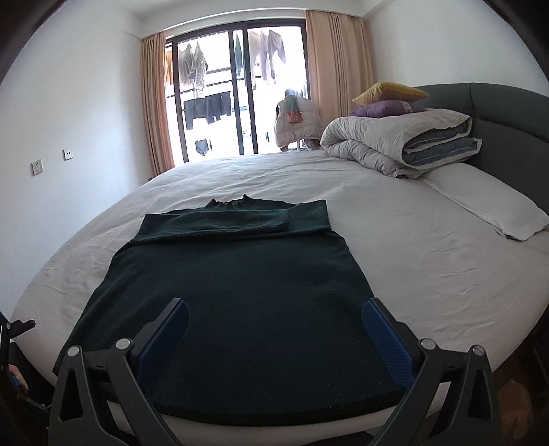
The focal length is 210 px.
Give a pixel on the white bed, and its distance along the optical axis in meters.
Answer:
(412,246), 0.363 meters

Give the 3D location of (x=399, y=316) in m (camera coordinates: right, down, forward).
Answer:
(0.165, 0.106, 0.226)

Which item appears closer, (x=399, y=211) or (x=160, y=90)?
(x=399, y=211)

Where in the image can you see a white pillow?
[487,202]

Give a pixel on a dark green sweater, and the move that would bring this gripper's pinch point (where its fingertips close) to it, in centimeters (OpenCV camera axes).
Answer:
[240,288], offset (-5.1, 4.1, 17.4)

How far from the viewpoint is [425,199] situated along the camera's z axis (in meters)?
0.619

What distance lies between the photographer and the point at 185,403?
14.5 centimetres

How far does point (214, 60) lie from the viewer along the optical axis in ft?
6.866

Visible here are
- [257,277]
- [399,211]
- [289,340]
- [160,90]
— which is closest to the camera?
[289,340]

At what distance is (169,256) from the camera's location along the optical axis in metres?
0.388

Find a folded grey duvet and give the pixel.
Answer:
(401, 141)

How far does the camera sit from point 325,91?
7.228ft

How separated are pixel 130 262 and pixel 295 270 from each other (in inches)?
13.72

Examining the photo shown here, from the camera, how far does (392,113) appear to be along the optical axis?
94.0cm

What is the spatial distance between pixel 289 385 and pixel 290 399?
1.6 centimetres

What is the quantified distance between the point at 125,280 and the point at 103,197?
168.6 centimetres

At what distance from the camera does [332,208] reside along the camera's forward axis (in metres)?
0.555

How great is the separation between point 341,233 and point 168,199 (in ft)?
2.175

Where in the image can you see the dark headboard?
(497,106)

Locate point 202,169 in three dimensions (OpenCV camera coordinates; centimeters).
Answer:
(-46.6, -42.8, 125.7)

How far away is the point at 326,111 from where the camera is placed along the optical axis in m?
2.343
